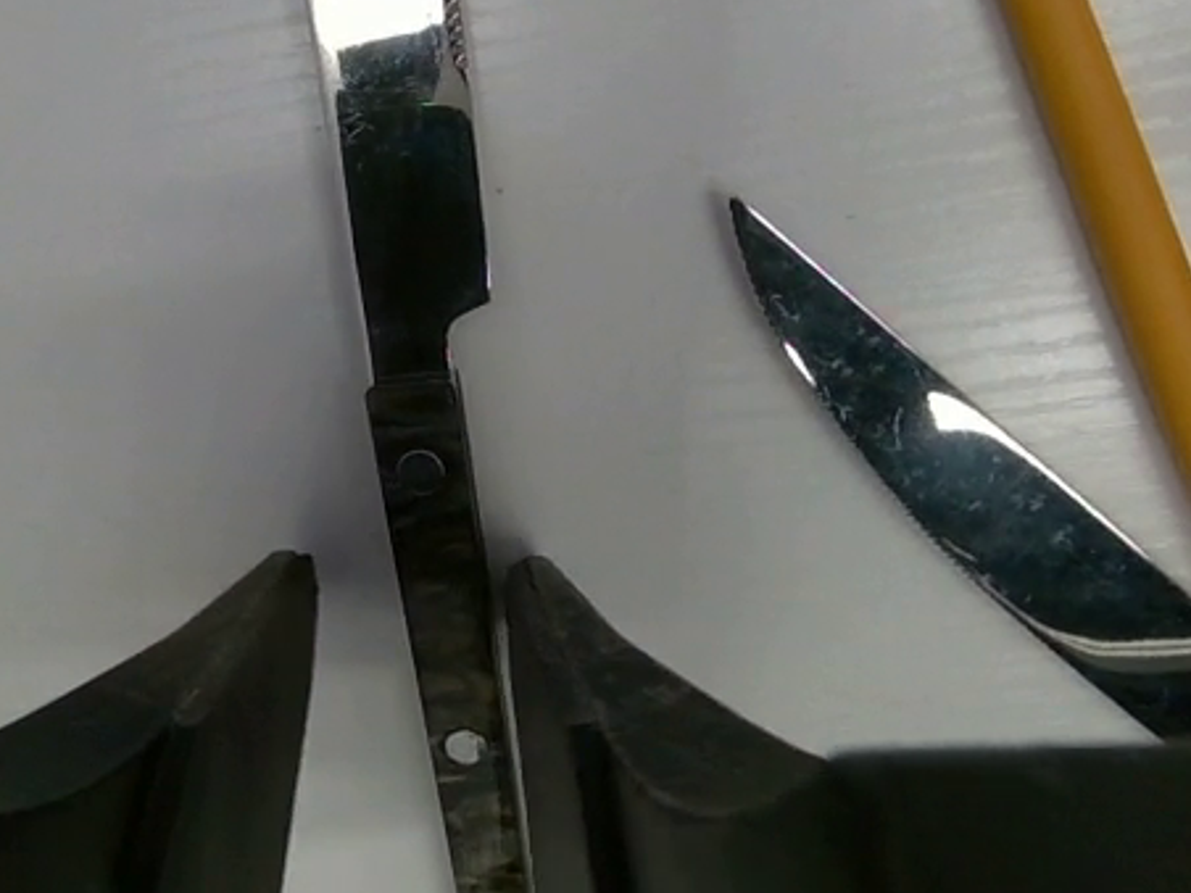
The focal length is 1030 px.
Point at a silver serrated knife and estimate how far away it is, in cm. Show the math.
Position in the image: (992, 504)
Endpoints: (938, 544), (1022, 449)
Size in pixels = √((1022 - 938)² + (544 - 449)²) = 127 px
True size ≈ 1.6 cm
Depth = focal length · true size / size in pixels = 1030 · 1.6 / 127 = 13.0 cm
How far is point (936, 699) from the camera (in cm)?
15.1
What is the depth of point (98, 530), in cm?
15.4
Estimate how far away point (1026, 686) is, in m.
0.148
